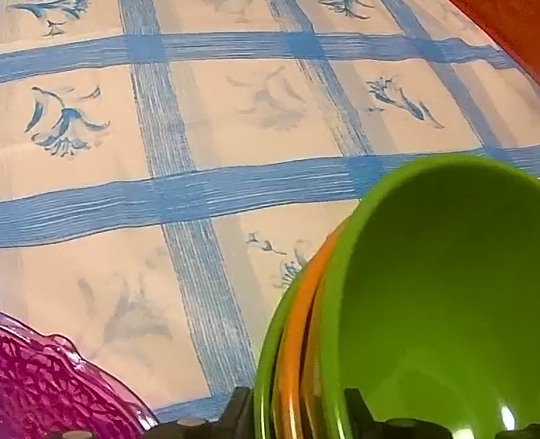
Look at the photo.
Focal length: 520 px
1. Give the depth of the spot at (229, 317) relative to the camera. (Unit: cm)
~23.7 cm
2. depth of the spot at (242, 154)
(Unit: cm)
~29.1 cm
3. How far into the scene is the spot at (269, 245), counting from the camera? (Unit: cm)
~26.3 cm
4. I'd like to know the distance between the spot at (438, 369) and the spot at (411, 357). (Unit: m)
~0.013 m
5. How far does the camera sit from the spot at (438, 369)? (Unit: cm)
~18.7 cm
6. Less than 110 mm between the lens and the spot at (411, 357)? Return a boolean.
false
